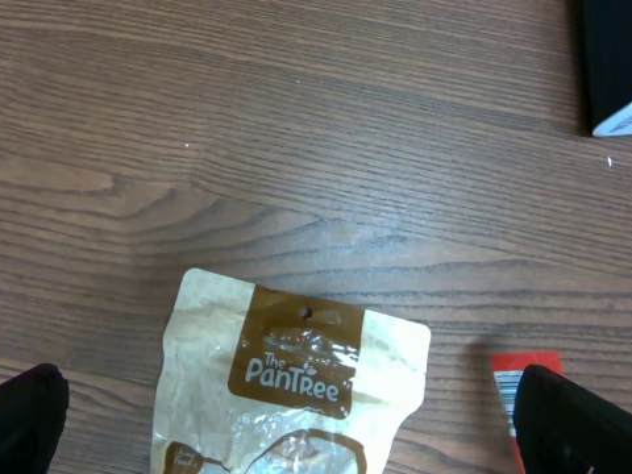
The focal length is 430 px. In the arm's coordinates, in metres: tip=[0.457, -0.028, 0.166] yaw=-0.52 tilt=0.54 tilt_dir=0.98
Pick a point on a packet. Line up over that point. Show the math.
Packet: at (292, 377)
Where the gripper would land: (270, 317)
Gap right in the image ≈ 0.013 m
Gap up in the image ≈ -0.032 m
Image right, in the arm's axes = (cos(yaw), sin(yaw)) = (cos(-0.52), sin(-0.52)) = (0.868, -0.497)
Image up, in the arm's axes = (-sin(yaw), cos(yaw)) = (0.497, 0.868)
Move = gap right * image right + gap up * image up = 0.013 * (0.868, -0.497) + (-0.032) * (0.497, 0.868) = (-0.005, -0.034) m
Goal = tip + move = (0.457, -0.028) + (-0.005, -0.034) = (0.452, -0.062) m
Length of the move = sqrt((-0.005)^2 + (-0.034)^2) = 0.034 m
Already lined up (within 0.02 m)? 0.034 >= 0.02, so no
